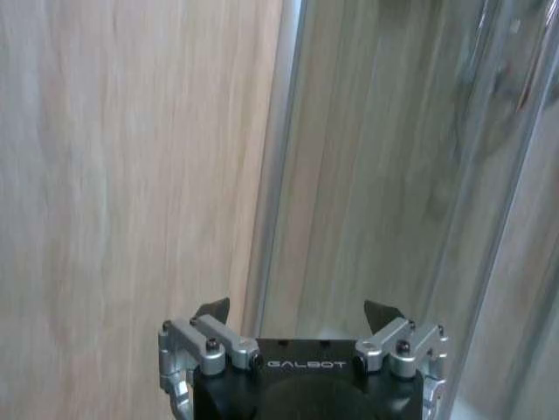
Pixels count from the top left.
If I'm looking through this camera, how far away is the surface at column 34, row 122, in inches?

10.4in.

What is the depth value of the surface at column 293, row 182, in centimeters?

62.0cm.

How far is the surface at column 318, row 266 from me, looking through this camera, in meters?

0.615m.

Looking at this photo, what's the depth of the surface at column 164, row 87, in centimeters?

37.4cm.

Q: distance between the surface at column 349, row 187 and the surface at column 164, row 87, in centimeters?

36.0cm.

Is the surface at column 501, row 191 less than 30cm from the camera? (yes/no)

No.

